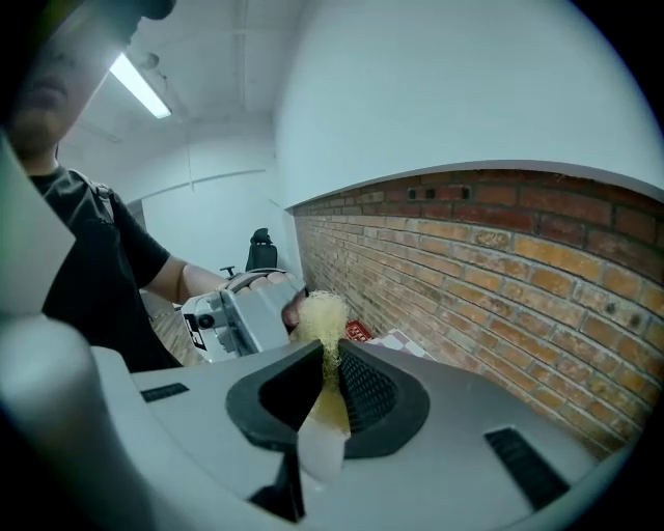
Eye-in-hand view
> What depth does the camera see pixel (x=315, y=121) at, in centimetres? No need to be exact. Don't use digits.
Seventy-four centimetres.
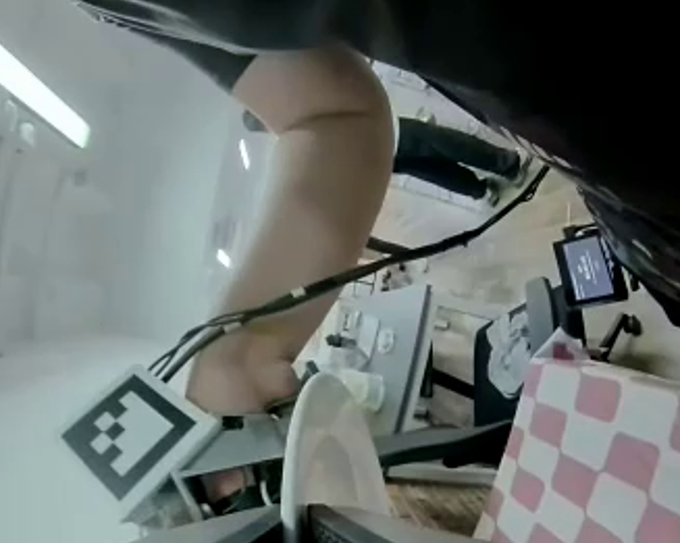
> What depth does the camera see pixel (x=204, y=265) at, in centimetres? No need to be exact. Don't use digits.
Two hundred eighty-eight centimetres.
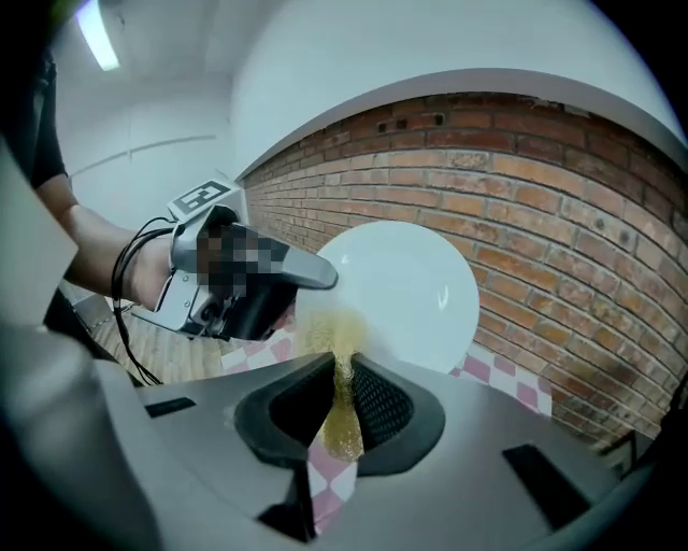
> What depth does the camera see pixel (x=345, y=407) at, in centimetres? No need to be exact. Don't use digits.
Ten centimetres.
